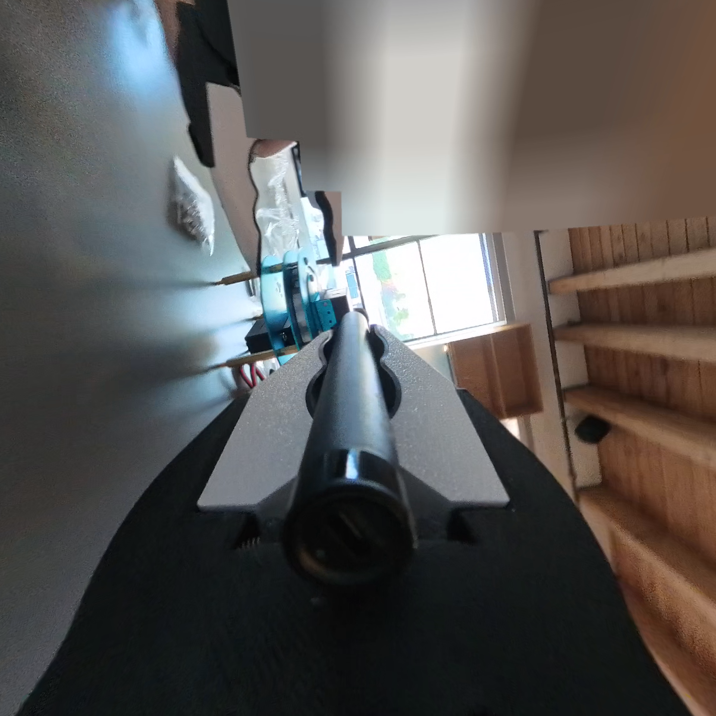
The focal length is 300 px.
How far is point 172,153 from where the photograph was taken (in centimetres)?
22.2

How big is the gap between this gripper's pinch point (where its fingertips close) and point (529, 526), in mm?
110

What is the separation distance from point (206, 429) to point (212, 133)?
174 mm

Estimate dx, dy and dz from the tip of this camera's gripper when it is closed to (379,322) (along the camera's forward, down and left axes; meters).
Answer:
(3.598, -0.432, -0.274)

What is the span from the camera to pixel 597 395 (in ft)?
9.933

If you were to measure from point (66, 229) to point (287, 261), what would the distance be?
0.122 m

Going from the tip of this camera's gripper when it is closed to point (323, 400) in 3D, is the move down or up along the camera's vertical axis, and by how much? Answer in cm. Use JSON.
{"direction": "down", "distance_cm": 2.4}

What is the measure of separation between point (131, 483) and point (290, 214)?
1.896ft

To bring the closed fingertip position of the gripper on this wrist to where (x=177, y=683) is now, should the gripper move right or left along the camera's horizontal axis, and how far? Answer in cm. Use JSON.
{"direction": "left", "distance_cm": 2.2}

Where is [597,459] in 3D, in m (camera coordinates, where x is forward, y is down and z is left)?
(3.458, 1.170, -2.754)

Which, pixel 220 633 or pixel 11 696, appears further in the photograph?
pixel 11 696

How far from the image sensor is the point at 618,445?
10.217 ft

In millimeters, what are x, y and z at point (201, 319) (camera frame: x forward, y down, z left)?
(213, -28, 111)

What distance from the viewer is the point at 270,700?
0.038m

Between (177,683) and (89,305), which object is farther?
(89,305)

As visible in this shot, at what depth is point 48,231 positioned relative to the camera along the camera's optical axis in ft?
0.394

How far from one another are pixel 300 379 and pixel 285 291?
0.134m

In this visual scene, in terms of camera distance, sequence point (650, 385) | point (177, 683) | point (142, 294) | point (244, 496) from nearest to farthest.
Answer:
point (177, 683)
point (244, 496)
point (142, 294)
point (650, 385)

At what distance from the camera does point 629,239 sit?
2465mm

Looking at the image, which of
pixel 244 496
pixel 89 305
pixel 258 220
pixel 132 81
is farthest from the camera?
pixel 258 220

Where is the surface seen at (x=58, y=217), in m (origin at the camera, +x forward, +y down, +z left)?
(0.125, -0.059, 0.125)

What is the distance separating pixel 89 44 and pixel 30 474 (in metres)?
0.220

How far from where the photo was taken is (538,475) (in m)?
0.069

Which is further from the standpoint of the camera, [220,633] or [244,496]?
[244,496]

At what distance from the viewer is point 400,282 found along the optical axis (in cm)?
365.5

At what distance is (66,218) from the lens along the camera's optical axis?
12.8cm

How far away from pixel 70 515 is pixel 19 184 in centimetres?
12.4
